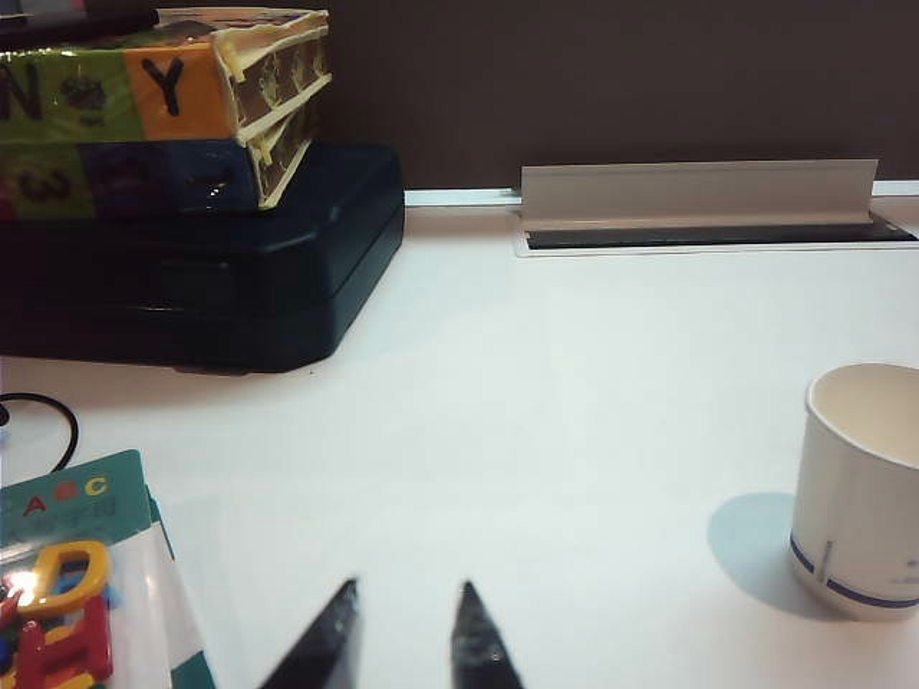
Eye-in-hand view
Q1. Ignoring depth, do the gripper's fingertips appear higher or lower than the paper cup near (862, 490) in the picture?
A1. lower

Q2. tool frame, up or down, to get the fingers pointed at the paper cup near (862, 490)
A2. down

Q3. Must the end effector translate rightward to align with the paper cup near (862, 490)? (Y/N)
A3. Y

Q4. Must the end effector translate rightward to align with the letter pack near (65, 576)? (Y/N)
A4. N

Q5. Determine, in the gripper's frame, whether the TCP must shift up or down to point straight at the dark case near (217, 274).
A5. down

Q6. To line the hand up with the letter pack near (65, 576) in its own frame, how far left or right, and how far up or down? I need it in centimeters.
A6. left: 14.2 cm, down: 11.3 cm

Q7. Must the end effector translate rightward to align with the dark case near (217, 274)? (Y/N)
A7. N

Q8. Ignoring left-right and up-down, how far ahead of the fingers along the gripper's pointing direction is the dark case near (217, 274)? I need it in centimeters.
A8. 30.4 cm

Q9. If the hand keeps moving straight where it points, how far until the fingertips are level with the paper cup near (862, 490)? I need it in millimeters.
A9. 116 mm

